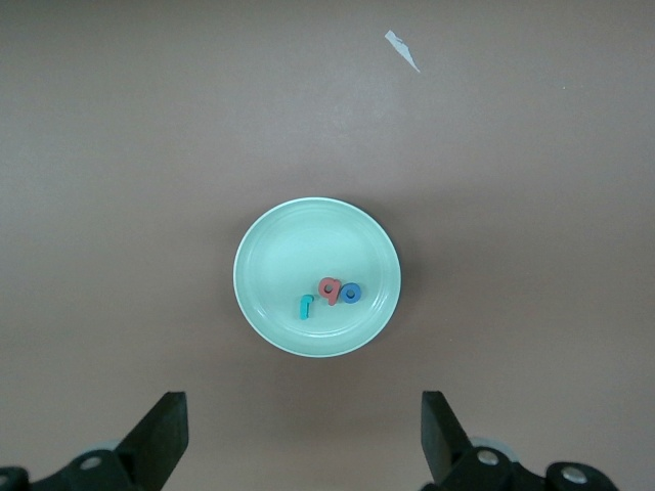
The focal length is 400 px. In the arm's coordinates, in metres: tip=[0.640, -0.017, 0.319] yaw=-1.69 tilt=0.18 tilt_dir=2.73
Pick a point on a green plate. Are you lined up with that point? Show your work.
Green plate: at (305, 240)
Spot straight below the gripper: (335, 232)
Error right in the image: about -0.036 m
Error up in the image: about -0.010 m
Image right, in the arm's axes = (cos(yaw), sin(yaw)) = (cos(-1.69), sin(-1.69)) = (-0.119, -0.993)
Image up, in the arm's axes = (-sin(yaw), cos(yaw)) = (0.993, -0.119)
Move = error right * image right + error up * image up = -0.036 * (-0.119, -0.993) + (-0.010) * (0.993, -0.119) = (-0.006, 0.037) m
New position = tip + move = (0.640, -0.017) + (-0.006, 0.037) = (0.634, 0.020) m
Distance to move = sqrt((-0.006)^2 + 0.037^2) = 0.037 m
Lined up (within 0.02 m)? 0.037 >= 0.02, so no
